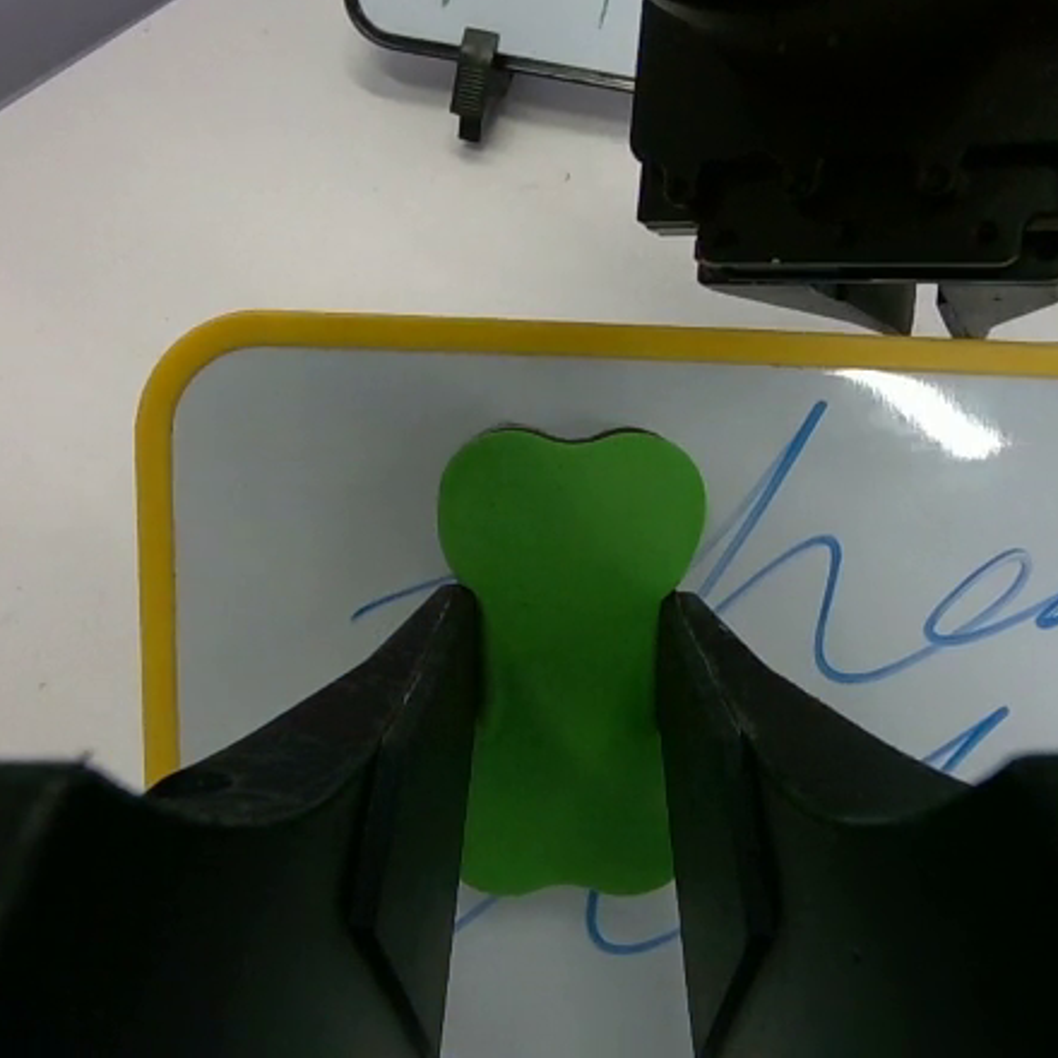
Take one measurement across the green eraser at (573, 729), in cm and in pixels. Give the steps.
Real size: about 6.8 cm
Edges: (573, 441), (573, 886)
Size in pixels = 886 - 441 = 445 px
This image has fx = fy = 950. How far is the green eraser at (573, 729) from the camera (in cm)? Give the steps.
Distance from the camera = focal length * real size / size in pixels = 950 * 6.8 / 445 = 14.5 cm
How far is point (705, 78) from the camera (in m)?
0.151
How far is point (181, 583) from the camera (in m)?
0.155
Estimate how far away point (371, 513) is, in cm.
15.3
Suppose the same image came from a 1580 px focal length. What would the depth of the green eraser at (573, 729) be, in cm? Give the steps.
Distance from the camera = focal length * real size / size in pixels = 1580 * 6.8 / 445 = 24.1 cm
